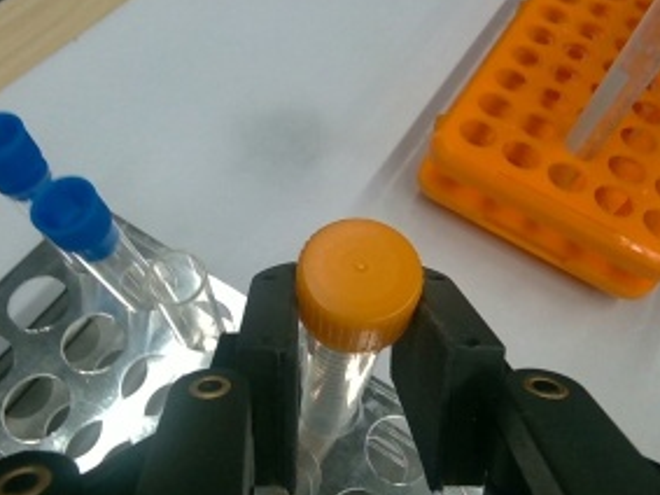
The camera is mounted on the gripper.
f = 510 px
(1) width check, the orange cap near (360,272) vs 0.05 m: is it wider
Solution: no
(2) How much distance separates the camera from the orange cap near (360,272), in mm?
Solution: Close to 86 mm.
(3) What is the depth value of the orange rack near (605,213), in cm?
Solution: Estimated at 22.0 cm.
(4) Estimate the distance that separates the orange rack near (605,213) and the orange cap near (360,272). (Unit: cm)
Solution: It's about 18.4 cm.
